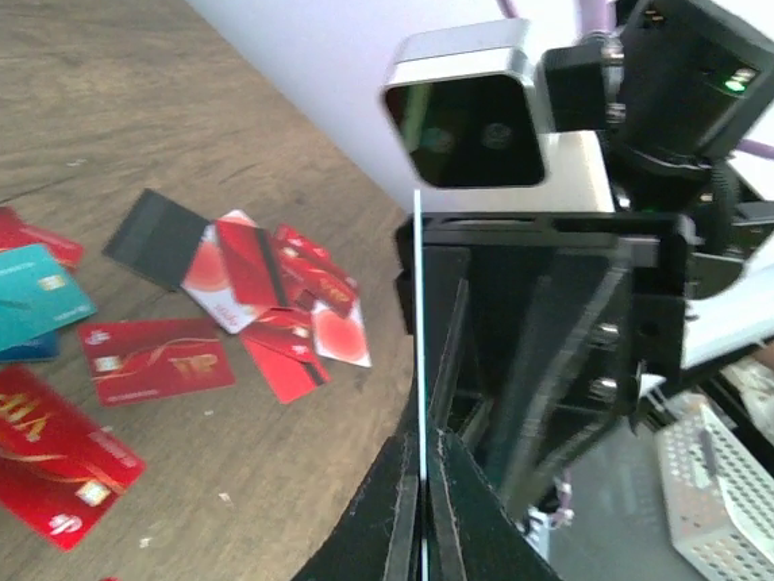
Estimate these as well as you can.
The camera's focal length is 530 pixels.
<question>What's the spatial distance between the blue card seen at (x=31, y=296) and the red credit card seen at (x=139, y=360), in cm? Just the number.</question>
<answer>6.6</answer>
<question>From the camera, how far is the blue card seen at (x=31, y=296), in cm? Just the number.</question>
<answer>29.1</answer>
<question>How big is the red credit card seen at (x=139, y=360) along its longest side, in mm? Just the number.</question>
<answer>83</answer>
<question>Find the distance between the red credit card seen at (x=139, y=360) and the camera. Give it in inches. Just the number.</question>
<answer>12.4</answer>
